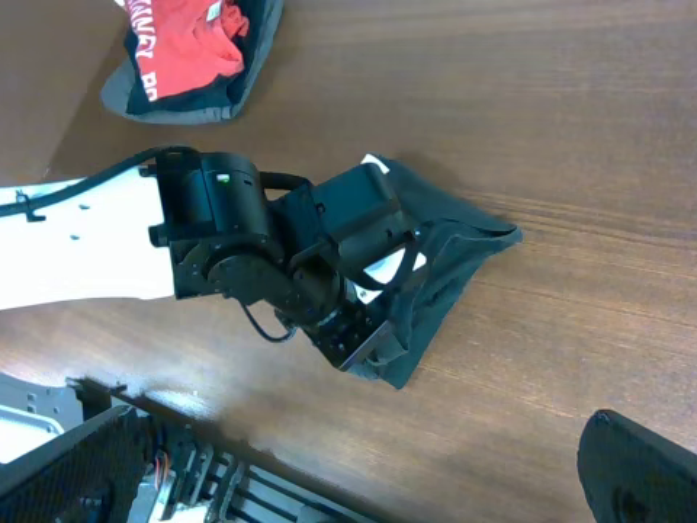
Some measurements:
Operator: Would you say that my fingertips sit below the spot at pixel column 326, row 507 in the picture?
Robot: No.
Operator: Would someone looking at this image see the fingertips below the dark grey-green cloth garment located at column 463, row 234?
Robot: Yes.
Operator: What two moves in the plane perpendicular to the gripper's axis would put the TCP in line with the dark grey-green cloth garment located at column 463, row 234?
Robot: You'd move 10.4 cm right and 11.0 cm down.
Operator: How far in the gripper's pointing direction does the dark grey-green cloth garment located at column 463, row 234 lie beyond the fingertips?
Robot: 39.1 cm.
